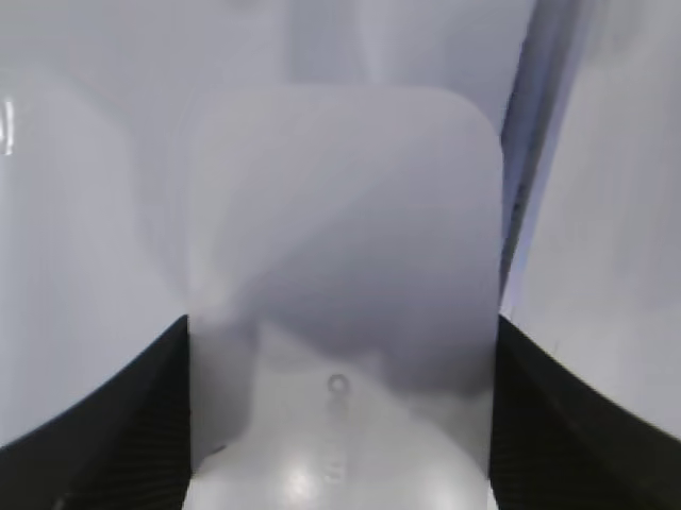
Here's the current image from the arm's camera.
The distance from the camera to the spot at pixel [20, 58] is 18 cm.
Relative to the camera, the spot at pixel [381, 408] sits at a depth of 10 cm.
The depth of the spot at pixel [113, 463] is 7 cm.
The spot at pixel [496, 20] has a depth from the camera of 17 cm.
